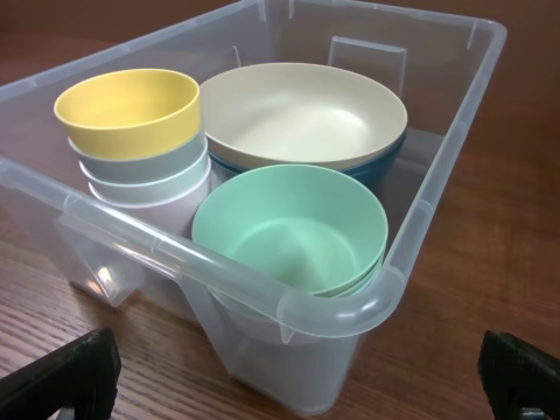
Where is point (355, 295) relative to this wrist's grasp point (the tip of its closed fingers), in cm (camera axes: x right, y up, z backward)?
(1.7, 0.7, -2.6)

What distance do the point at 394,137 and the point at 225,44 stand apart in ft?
0.68

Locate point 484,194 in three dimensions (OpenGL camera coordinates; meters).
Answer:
(0.208, 0.016, -0.368)

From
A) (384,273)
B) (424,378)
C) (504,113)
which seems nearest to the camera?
(384,273)

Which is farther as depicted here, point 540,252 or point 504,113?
point 504,113

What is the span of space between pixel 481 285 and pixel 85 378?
0.932 feet

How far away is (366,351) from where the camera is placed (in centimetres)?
24.9

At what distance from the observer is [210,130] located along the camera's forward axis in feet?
1.19

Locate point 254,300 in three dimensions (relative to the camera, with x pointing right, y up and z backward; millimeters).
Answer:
(-8, -30, -127)

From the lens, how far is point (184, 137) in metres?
0.21

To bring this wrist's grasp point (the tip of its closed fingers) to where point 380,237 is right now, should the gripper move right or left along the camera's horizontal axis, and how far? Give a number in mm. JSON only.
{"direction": "right", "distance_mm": 55}

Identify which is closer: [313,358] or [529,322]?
[313,358]

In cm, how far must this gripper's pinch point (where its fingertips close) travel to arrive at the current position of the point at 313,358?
7.9

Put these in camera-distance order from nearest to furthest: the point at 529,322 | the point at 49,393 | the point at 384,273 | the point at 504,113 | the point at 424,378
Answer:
1. the point at 49,393
2. the point at 384,273
3. the point at 424,378
4. the point at 529,322
5. the point at 504,113

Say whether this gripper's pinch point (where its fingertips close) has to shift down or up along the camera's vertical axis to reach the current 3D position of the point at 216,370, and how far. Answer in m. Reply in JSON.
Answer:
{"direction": "down", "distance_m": 0.068}

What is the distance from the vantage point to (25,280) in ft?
1.02

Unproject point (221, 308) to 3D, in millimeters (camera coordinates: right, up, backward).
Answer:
(-26, -44, -173)

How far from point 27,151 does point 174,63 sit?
0.14 metres

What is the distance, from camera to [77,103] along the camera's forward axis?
22.1cm

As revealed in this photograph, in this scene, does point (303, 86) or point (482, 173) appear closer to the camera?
point (482, 173)

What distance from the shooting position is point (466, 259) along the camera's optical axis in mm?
305

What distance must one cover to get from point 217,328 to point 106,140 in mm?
109

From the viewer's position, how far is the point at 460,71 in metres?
0.39

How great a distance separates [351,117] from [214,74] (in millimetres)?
152

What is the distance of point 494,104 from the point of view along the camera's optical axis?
516mm

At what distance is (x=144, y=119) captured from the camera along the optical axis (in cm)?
25.2

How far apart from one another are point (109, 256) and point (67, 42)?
2.184 feet
